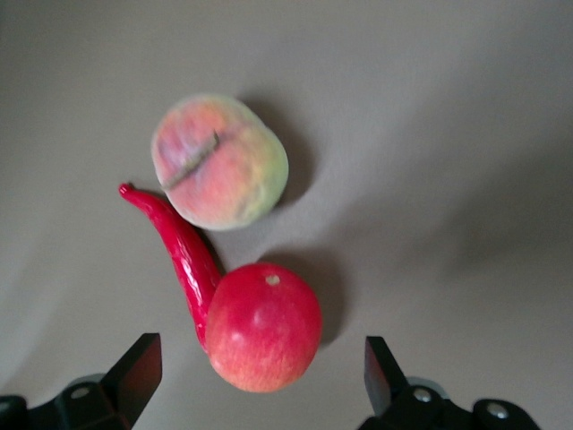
How far do you reckon the red fruit at (263, 331) is from the peach at (221, 165)?
[1] 5.2 cm
[2] 9.5 cm
-> 2
Camera distance of the red fruit at (263, 331)?
[1] 19.4 cm
[2] 9.2 cm
-> 1
What's the actual width across the peach at (221, 165)?
[1] 8.0 cm
[2] 5.2 cm
-> 1
How far should the jaws open to grab the red fruit at (263, 331)?
[1] 6.8 cm
[2] 2.5 cm
[3] 11.2 cm
[4] 4.1 cm
-> 1
